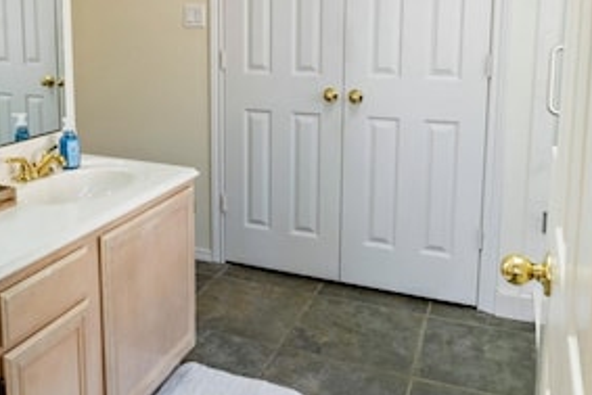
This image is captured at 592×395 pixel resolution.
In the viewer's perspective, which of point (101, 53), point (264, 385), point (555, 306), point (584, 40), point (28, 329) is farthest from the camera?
point (101, 53)

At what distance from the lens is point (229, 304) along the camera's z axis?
3.08 meters

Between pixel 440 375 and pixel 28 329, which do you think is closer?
pixel 28 329

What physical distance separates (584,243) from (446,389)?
198 cm

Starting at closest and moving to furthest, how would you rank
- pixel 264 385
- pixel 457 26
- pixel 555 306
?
pixel 555 306 → pixel 264 385 → pixel 457 26

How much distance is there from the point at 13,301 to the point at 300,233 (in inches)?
80.4

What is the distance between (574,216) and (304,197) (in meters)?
2.54

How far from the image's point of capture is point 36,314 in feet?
5.00

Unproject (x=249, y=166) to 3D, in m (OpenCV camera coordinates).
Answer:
(-0.25, -0.17, 3.37)

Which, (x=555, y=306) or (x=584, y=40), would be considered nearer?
(x=584, y=40)

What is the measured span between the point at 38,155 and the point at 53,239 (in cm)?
81

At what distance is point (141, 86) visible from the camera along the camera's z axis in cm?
342

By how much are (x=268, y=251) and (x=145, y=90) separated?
109 centimetres

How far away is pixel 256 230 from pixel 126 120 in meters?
0.94

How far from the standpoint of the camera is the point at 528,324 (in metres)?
3.05

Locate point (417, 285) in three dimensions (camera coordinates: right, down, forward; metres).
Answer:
(0.54, 0.40, 3.22)

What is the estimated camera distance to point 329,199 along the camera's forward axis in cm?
327

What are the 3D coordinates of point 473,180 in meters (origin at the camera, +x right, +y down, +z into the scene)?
(0.76, -0.09, 3.02)

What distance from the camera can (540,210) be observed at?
9.66 ft

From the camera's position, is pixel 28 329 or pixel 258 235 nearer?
pixel 28 329

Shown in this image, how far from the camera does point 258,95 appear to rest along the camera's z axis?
3252mm

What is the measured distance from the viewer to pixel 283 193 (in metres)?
3.35

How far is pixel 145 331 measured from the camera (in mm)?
2113
